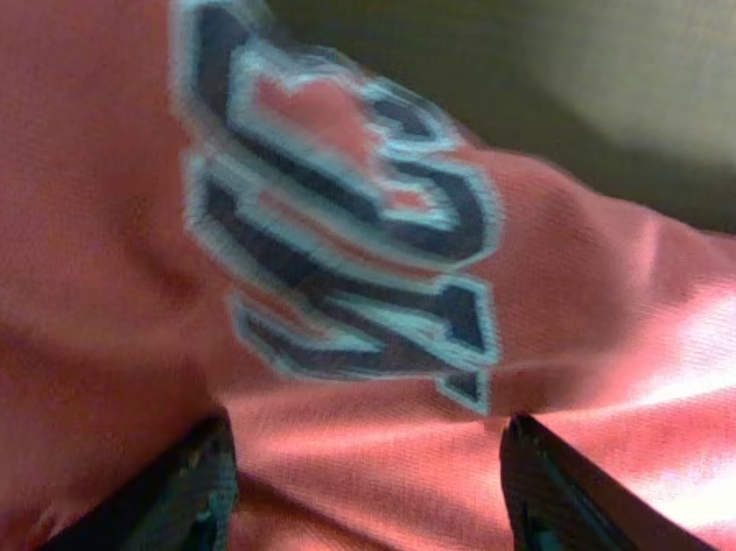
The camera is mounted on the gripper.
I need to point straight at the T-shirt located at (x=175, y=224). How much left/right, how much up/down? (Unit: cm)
left by 2.9 centimeters / up by 4.0 centimeters
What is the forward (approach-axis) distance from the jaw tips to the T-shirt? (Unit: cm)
about 0.7 centimeters
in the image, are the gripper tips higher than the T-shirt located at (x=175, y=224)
no
